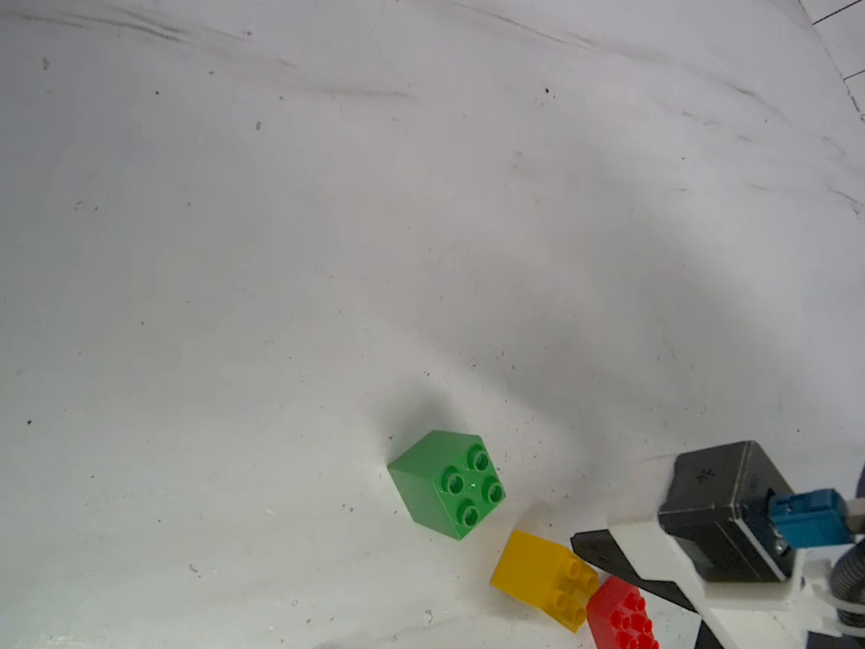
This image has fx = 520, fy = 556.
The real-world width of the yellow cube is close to 3.1 cm.
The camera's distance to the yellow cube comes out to 26.3 cm.
